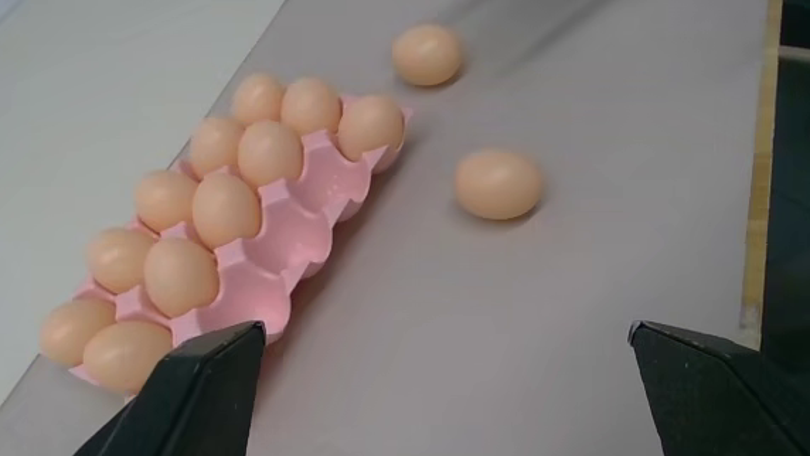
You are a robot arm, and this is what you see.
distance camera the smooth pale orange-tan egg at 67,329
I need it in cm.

29.3 centimetres

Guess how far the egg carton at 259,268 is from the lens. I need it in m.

0.301 metres

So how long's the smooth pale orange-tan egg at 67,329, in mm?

39 millimetres

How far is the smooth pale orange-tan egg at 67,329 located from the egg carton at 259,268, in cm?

10.6 centimetres

